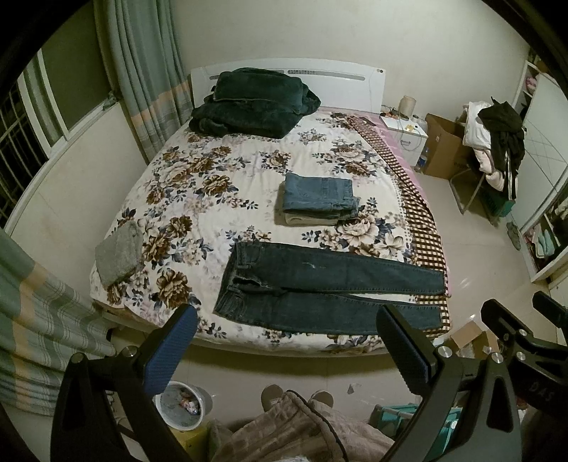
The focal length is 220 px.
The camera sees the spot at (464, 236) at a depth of 138 cm.
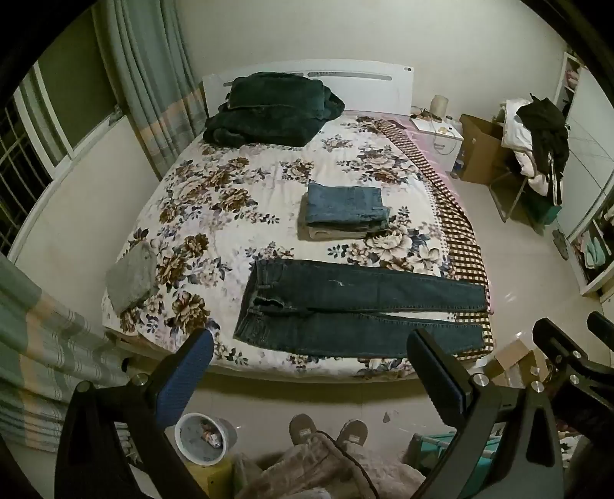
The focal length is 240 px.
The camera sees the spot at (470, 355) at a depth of 61 cm.
